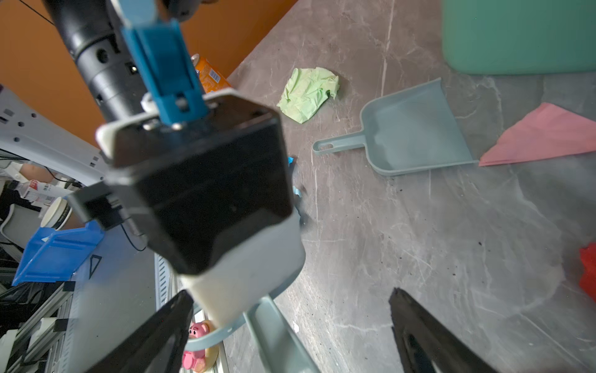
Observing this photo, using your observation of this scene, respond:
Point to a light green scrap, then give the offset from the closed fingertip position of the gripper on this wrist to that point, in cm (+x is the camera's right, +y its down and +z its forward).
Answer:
(308, 93), offset (3.5, -20.8, 31.2)

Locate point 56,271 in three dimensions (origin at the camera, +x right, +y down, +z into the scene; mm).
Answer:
(-705, 257, 630)

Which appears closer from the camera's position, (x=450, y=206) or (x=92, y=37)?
(x=92, y=37)

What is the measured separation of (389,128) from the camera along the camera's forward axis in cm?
31.3

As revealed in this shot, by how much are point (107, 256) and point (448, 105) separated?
0.86 m

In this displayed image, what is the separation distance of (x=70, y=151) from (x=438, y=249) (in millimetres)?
514

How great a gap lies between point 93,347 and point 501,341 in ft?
2.42

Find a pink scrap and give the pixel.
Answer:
(545, 135)

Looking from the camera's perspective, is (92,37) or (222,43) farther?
(222,43)

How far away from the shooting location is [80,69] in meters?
0.11

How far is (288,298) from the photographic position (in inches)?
11.53

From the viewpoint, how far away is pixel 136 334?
6.5cm

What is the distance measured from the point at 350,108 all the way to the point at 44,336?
0.97 metres

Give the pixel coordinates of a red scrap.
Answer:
[588, 271]

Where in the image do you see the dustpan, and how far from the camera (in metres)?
(416, 129), 0.291 metres

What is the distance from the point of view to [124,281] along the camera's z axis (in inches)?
20.22

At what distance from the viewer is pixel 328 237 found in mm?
297

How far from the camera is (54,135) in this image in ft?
0.98

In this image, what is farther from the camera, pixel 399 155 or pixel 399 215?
pixel 399 155

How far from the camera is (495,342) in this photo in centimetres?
18.4

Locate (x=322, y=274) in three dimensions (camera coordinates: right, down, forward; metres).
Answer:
(0.043, 0.118, 0.281)
